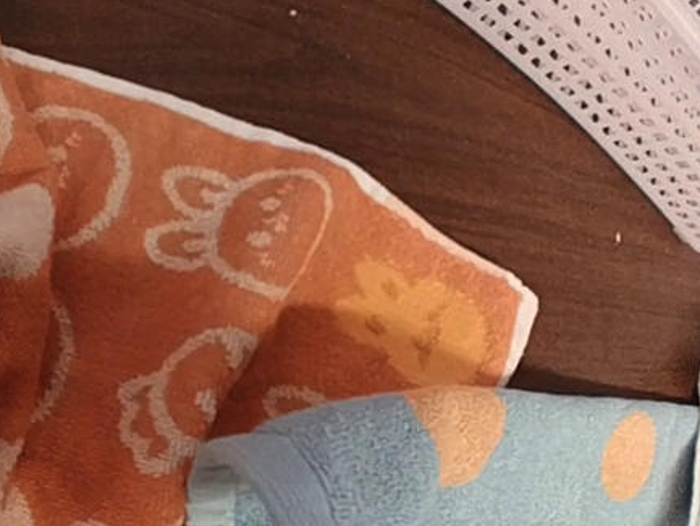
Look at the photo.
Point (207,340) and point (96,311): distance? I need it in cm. 3.9 centimeters
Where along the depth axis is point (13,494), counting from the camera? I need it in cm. 12.4 centimeters
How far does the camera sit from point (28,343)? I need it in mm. 126 millimeters
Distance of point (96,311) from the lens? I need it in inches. 5.9 inches
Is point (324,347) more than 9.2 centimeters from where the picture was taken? yes
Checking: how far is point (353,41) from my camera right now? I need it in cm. 22.0 centimeters
